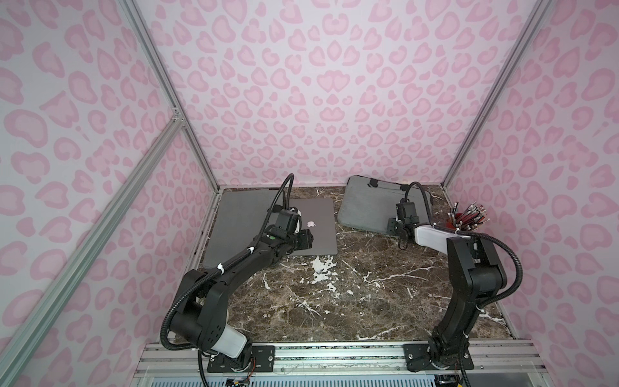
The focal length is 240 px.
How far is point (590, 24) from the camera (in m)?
0.611
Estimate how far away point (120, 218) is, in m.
0.644
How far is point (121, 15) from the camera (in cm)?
69.5
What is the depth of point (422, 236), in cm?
70.5
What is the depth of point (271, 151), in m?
1.122
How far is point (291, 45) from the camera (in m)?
0.809
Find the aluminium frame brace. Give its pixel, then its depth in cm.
(138, 170), 73.5 cm
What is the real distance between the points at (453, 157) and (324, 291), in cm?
87.0
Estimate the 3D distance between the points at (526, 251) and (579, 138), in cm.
37.1
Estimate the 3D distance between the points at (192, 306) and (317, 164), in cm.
85.1
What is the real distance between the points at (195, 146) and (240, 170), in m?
0.222
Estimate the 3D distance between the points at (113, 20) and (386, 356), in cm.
127.3
